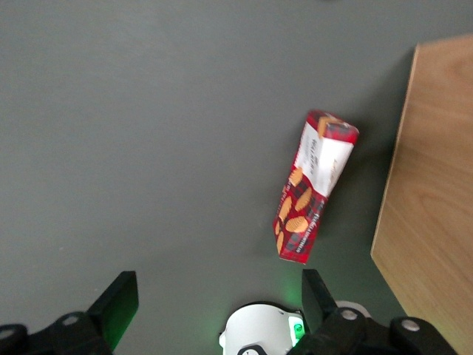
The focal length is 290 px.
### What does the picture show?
A red and white package with tan oval shapes printed on it lies on a grey surface beside a wooden panel, with black gripper fingers and a rounded white object at the bottom edge.

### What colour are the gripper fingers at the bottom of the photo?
Black

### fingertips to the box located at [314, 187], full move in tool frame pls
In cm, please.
11.5 right, 0.7 up, 22.5 forward

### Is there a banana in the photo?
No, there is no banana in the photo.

